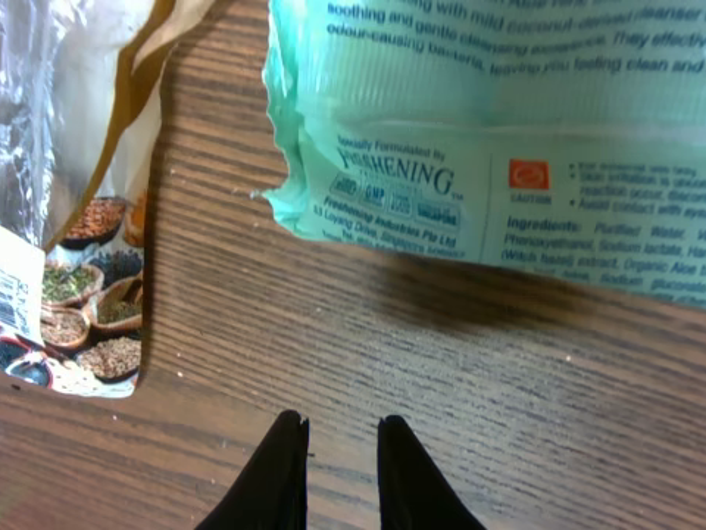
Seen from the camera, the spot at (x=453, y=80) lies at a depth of 8 centimetres.
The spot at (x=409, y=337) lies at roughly 12 centimetres from the camera.
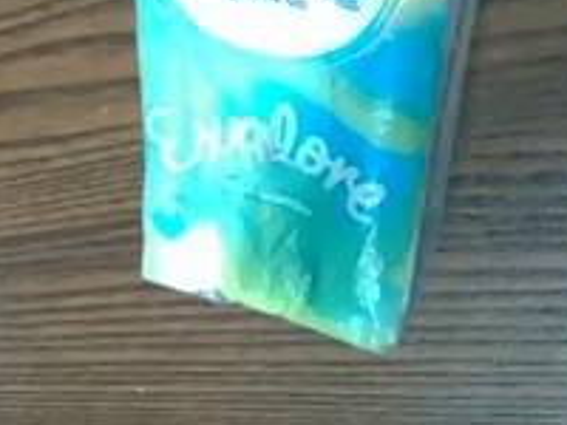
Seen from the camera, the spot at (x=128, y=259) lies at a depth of 21 centimetres.
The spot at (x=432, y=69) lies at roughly 13 centimetres from the camera.
